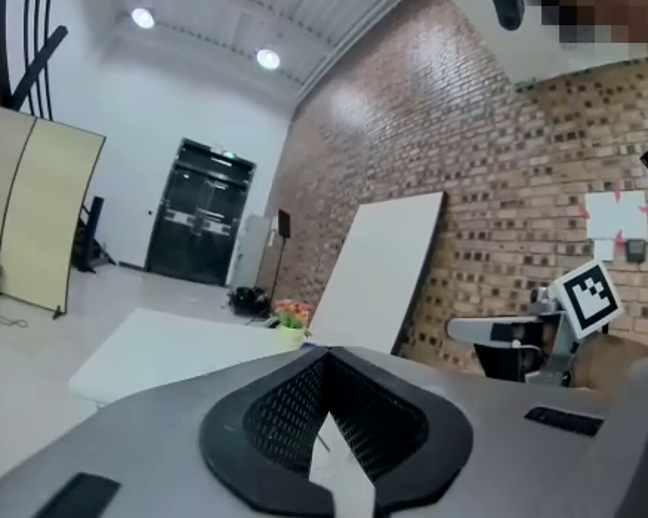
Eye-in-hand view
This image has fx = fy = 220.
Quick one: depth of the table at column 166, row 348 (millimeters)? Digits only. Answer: 614
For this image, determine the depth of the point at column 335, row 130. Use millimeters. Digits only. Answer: 3061
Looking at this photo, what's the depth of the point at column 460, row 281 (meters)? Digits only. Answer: 1.212
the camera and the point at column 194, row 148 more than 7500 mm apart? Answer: no
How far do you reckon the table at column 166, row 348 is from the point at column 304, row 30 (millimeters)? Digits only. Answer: 6111
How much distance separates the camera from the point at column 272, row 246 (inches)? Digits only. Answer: 169.1
